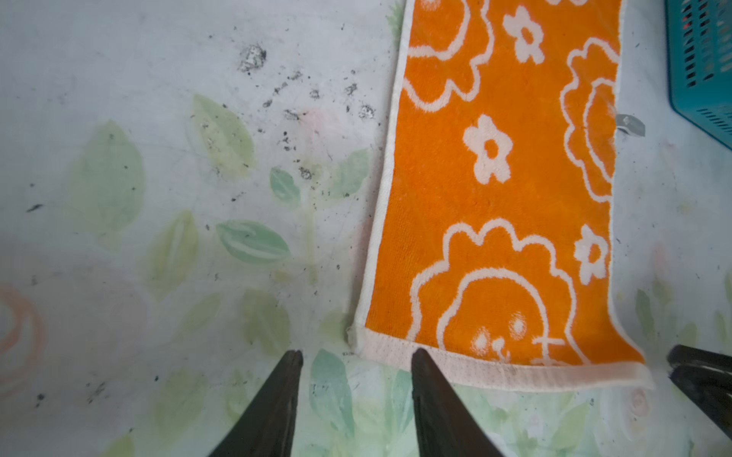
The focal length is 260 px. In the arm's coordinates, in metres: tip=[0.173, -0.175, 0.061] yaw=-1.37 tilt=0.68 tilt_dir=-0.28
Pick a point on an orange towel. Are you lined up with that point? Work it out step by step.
Orange towel: pixel (486, 278)
Going straight down, the gripper lands at: (320, 330)
Offset right in the image ≈ 0.121 m
Offset up in the image ≈ 0.022 m
Image right, in the arm's axes = (cos(yaw), sin(yaw)) = (cos(-1.37), sin(-1.37)) = (0.199, -0.980)
Image up, in the arm's axes = (-sin(yaw), cos(yaw)) = (0.980, 0.199)
Move = offset right · image right + offset up · image up = 0.121 · (0.199, -0.980) + 0.022 · (0.980, 0.199) = (0.046, -0.114) m
New position = tip + move = (0.173, -0.175) + (0.046, -0.114) = (0.219, -0.289) m
Length of the move = √(0.046² + (-0.114)²) = 0.123 m
Lined up (within 0.02 m)? 0.123 ≥ 0.02, so no
